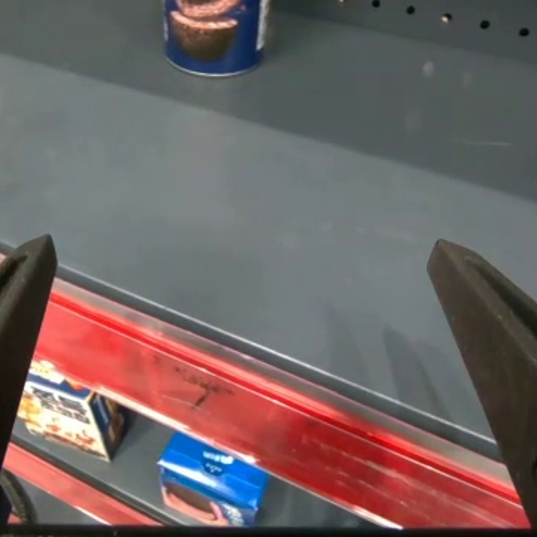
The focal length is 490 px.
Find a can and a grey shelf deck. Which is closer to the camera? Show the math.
Can: pixel (215, 29), depth ≈ 27.0 cm
Grey shelf deck: pixel (254, 194), depth ≈ 22.7 cm
Depths: 22.7 < 27.0
Closer to the camera: grey shelf deck
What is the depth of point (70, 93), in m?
0.279
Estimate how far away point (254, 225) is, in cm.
21.5
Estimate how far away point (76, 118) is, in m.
0.264
